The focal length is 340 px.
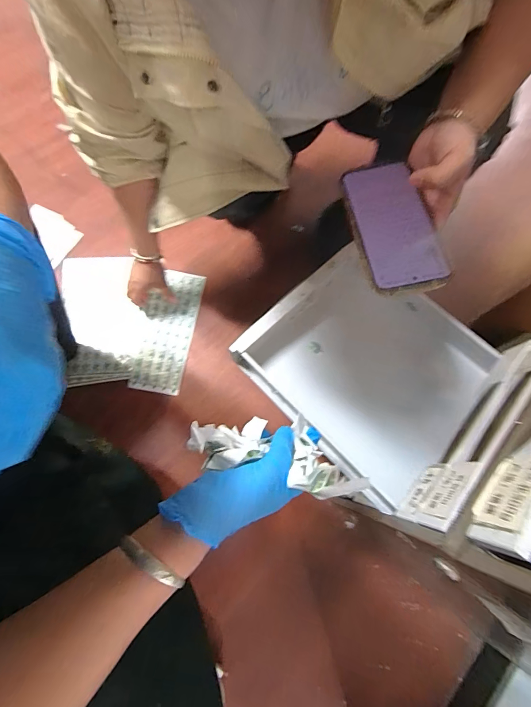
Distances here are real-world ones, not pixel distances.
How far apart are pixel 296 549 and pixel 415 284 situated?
0.567 m

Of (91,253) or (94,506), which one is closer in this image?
(94,506)

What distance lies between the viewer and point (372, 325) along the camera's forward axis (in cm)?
54.0

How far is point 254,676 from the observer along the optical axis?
536mm

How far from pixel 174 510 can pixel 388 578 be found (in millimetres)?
541

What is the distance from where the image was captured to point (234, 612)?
0.582m

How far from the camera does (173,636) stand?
0.338m

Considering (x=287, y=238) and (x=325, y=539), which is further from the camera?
(x=287, y=238)

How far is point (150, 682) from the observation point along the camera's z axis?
286 mm

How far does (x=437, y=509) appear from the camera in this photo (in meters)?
0.316

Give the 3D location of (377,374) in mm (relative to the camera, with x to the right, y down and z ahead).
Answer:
(175, 33, 527)

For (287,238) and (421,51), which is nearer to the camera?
(421,51)

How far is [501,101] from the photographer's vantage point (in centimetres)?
32.8

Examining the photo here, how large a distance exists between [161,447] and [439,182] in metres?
0.604

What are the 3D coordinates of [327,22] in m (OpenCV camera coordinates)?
(0.053, -0.285, 0.291)

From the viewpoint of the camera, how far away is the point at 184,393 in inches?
27.84

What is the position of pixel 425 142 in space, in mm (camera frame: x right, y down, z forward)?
(162, -213, 342)

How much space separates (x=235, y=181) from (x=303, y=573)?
2.256ft

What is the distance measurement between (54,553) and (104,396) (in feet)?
1.122

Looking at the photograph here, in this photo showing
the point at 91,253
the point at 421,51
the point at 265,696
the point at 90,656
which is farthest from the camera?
the point at 91,253

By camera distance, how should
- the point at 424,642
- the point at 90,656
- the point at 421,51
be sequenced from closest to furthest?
the point at 90,656, the point at 421,51, the point at 424,642

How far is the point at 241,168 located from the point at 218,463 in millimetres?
378

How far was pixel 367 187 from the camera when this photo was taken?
0.370 meters
